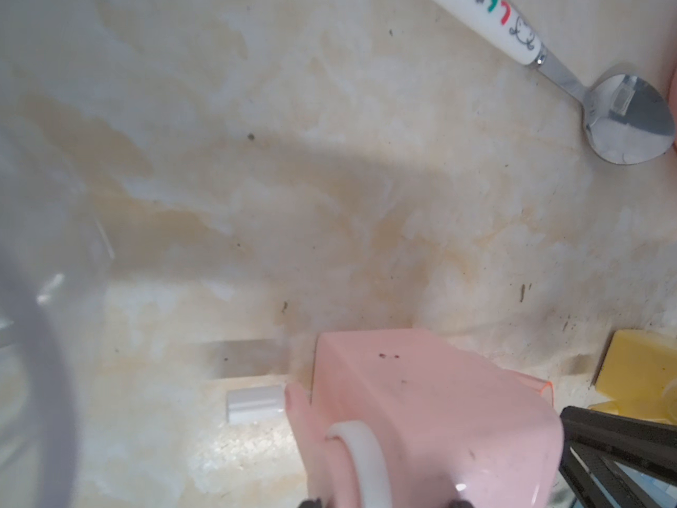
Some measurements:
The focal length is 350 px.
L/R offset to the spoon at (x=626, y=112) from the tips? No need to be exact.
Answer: Should be 13 cm to the right.
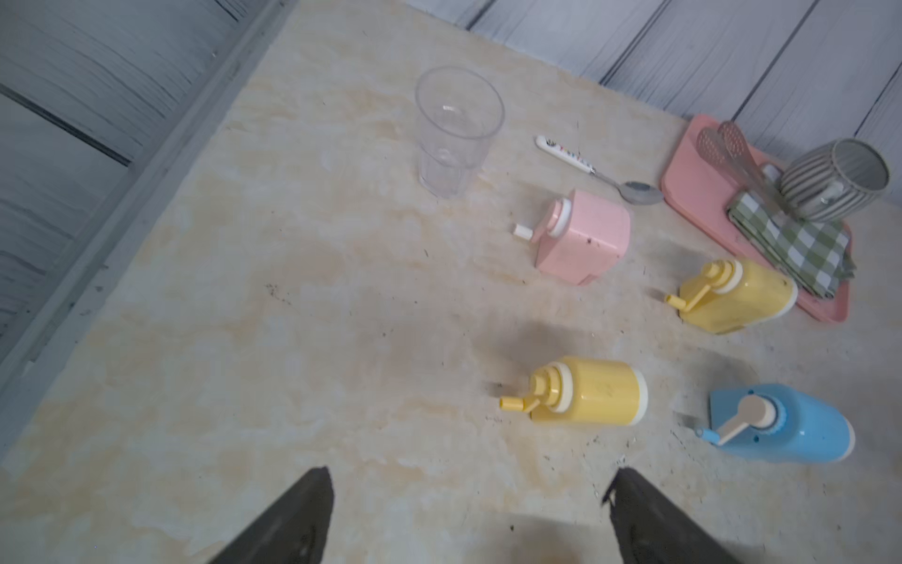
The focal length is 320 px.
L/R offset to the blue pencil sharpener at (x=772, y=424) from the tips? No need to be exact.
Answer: Should be 26 cm to the right.
